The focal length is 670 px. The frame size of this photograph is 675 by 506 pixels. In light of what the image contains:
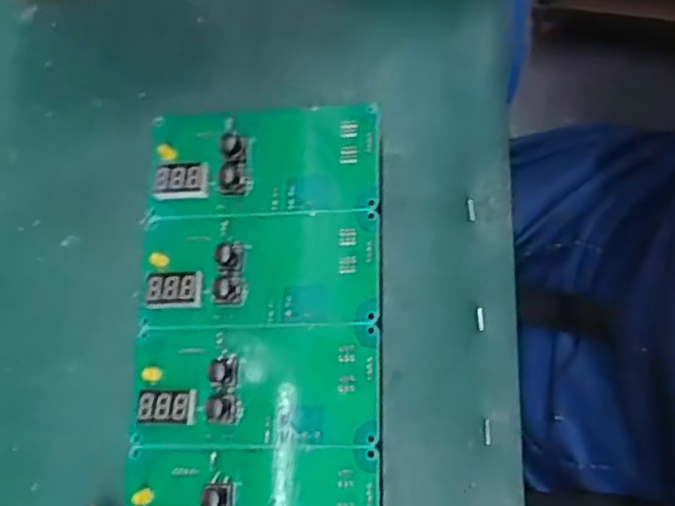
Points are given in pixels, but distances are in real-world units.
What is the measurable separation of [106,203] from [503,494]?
22.3cm

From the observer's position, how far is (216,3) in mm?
343

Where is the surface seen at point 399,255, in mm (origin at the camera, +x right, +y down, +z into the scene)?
(28, 1, 308)

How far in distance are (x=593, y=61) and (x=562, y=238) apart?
0.721 metres

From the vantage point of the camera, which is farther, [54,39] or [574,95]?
[574,95]

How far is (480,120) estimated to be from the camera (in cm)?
32.1

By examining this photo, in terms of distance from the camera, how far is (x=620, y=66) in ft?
3.501

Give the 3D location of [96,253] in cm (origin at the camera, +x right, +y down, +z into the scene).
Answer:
(-11.1, 0.0, 31.7)

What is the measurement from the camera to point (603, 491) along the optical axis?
39.4cm

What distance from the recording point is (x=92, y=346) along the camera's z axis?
307mm

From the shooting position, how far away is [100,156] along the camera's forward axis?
0.328 m

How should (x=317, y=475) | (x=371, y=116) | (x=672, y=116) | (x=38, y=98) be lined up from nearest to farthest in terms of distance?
(x=317, y=475) < (x=371, y=116) < (x=38, y=98) < (x=672, y=116)

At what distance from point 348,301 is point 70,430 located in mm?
134

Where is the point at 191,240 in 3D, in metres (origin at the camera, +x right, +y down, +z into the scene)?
(-0.065, -0.005, 0.305)

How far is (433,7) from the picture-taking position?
339 mm

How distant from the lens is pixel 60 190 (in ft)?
1.061

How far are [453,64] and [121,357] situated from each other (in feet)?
0.683

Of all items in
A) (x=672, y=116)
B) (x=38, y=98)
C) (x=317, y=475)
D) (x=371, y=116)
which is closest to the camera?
(x=317, y=475)

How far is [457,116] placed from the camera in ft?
1.059

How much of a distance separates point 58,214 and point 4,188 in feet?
0.092

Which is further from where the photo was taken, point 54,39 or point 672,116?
point 672,116

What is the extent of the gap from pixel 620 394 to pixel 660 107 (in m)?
0.781

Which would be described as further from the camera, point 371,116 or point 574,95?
point 574,95
